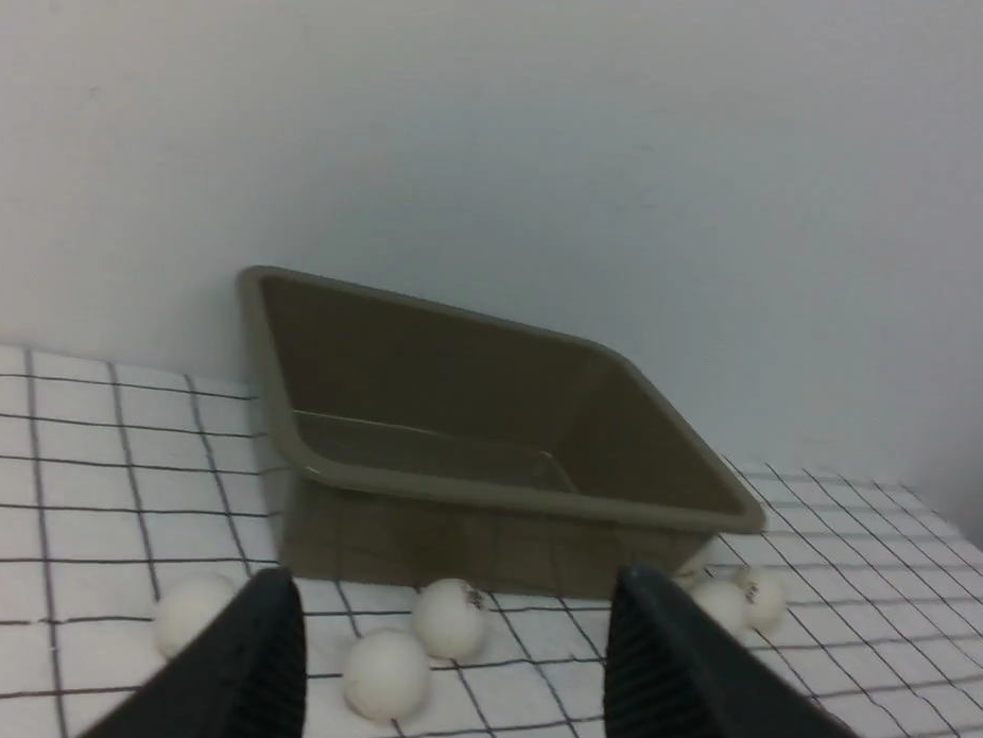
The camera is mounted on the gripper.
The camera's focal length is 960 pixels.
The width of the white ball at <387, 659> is 3.8 cm.
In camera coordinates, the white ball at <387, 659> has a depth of 43.1 cm.
